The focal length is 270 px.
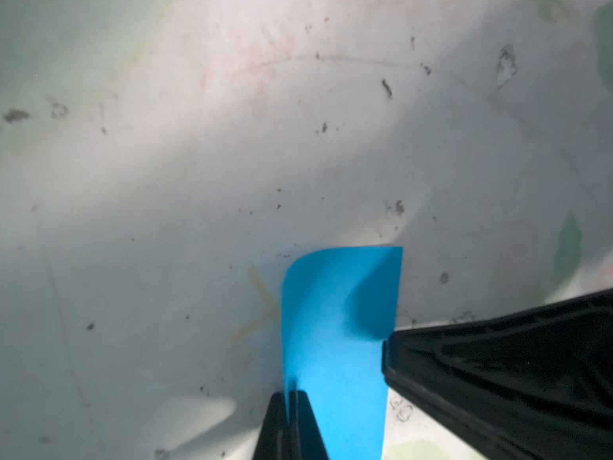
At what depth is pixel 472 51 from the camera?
0.10 m

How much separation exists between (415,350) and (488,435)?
2.7 cm

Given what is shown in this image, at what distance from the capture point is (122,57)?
0.06m

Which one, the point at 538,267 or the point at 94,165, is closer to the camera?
the point at 94,165

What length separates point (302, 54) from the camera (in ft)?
0.25

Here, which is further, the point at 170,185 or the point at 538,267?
the point at 538,267

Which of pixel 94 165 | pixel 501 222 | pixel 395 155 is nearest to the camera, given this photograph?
pixel 94 165

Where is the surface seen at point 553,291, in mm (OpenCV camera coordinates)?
(115, 27, 131)

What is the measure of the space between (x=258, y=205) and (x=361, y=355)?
0.211ft

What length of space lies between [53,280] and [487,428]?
0.12 m

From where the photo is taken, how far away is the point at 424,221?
0.326 ft

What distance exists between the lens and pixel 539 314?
98mm

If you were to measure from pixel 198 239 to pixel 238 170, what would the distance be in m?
0.02

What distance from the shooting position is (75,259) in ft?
0.21

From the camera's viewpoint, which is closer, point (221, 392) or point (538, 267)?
point (221, 392)

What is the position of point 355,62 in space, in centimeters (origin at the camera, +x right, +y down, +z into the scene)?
(1.4, -4.6, 8.2)

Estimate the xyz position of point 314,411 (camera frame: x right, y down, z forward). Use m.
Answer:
(0.003, 0.062, 0.095)

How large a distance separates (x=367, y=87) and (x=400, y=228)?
0.04 m

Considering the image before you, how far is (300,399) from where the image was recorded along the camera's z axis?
8.4 cm

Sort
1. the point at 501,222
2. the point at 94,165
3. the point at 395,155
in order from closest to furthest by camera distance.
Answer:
the point at 94,165, the point at 395,155, the point at 501,222

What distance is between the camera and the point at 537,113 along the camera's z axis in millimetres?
109

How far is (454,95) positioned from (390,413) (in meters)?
0.12

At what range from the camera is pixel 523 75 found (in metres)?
0.10
